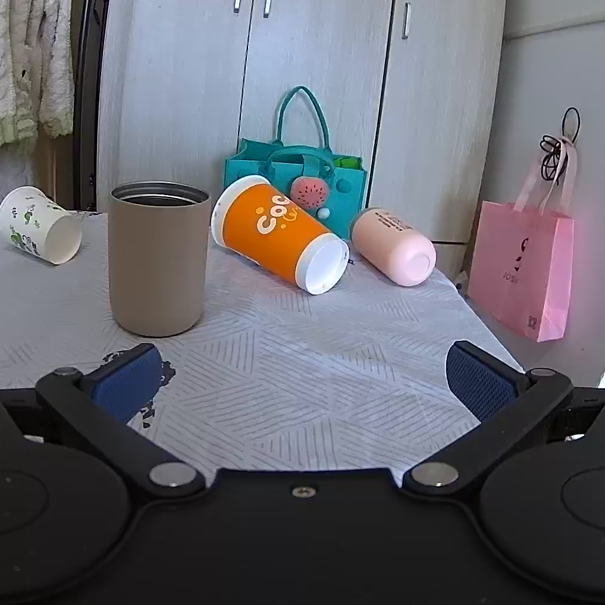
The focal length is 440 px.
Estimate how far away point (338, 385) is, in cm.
29.4
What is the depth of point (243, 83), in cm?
102.5
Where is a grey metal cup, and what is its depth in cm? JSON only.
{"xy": [159, 225], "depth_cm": 28.3}
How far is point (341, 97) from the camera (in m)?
1.080
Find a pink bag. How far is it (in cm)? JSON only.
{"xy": [520, 278], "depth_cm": 91.7}
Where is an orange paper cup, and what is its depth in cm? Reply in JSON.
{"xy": [255, 222], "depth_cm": 44.5}
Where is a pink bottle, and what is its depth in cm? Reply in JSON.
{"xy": [384, 241], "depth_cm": 47.8}
